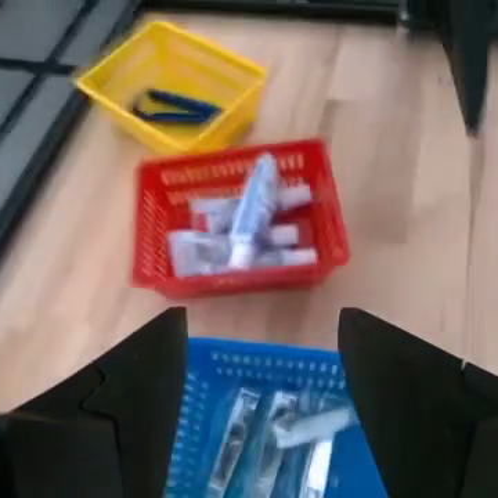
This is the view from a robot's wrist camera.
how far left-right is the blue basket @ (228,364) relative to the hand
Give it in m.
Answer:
Left by 0.008 metres.
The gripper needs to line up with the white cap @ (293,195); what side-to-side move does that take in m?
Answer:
Right by 0.045 metres.
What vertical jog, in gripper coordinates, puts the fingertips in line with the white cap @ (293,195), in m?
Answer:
Down by 0.026 metres.
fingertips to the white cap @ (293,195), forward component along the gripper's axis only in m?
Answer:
0.264 metres.
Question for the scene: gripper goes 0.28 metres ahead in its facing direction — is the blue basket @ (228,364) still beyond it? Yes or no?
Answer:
No.
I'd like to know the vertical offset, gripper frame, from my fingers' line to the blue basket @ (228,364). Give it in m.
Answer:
Down by 0.119 metres.
